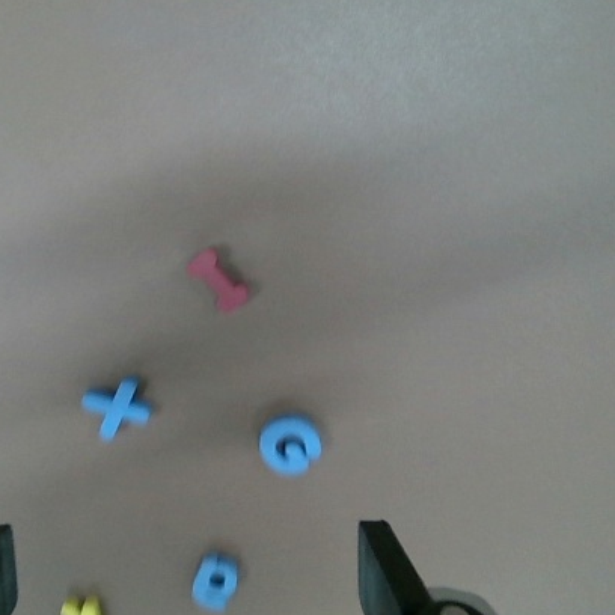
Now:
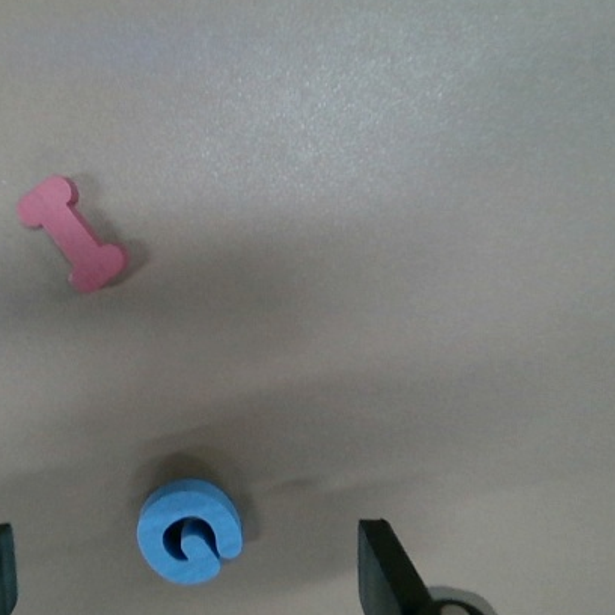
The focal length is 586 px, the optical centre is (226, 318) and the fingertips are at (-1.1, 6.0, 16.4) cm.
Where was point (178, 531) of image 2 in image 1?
[283, 443]
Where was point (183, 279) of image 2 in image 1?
[280, 300]
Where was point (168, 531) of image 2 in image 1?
[277, 444]
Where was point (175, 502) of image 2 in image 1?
[281, 427]
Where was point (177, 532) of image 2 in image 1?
[282, 443]
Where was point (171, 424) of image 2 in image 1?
[276, 382]
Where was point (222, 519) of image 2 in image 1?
[309, 436]
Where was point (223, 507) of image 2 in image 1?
[310, 428]
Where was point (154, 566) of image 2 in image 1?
[270, 464]
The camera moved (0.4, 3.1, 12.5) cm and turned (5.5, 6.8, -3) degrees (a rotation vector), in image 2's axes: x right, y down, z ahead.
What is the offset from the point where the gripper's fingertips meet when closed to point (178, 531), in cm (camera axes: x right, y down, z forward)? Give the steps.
In image 1: (283, 443)
Lens distortion: small
With the camera's turn undone = (283, 443) rotated by (-5.5, -6.8, 3) degrees = (206, 504)
Shift in x = 206 - 178 = 28 px
Pixels from centre = 206 - 226 = -20 px
Depth = (focal length * move right - pixels from centre * move ahead) / shift = (586 * 0.4 - (-20) * 12.5) / 28 = (234.4 - (-250)) / 28 = 484.4 / 28 = 17.3 cm
Right of the camera = (x - centre x) * depth / focal length = (178 - 226) * 17.3 / 586 = -1.4 cm
Down from the camera = (y - centre y) * depth / focal length = (531 - 318) * 17.3 / 586 = 6.3 cm
From the fingertips = (right, down, depth) - fingertips = (-1.4, 6.3, 17.3) - (-1.1, 6.0, 16.4) = (-0.3, 0.3, 0.9) cm
Between the fingers? maybe
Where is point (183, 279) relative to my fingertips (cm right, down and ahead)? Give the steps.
In image 1: (280, 300)
Lens distortion: small
With the camera's turn undone = (280, 300) rotated by (-5.5, -6.8, 3) degrees = (210, 357)
Shift in y = 357 - 279 = 78 px
Pixels from centre = 357 - 318 = 39 px
Depth = (focal length * move down - pixels from centre * move ahead) / shift = (586 * 3.1 - 39 * 12.5) / 78 = (1816.6 - 487.5) / 78 = 1329.1 / 78 = 17.0 cm
Right of the camera = (x - centre x) * depth / focal length = (183 - 226) * 17.0 / 586 = -1.2 cm
Down from the camera = (y - centre y) * depth / focal length = (279 - 318) * 17.0 / 586 = -1.1 cm
From the fingertips = (right, down, depth) - fingertips = (-1.2, -1.1, 17.0) - (-1.1, 6.0, 16.4) = (-0.1, -7.1, 0.6) cm
Between the fingers? no
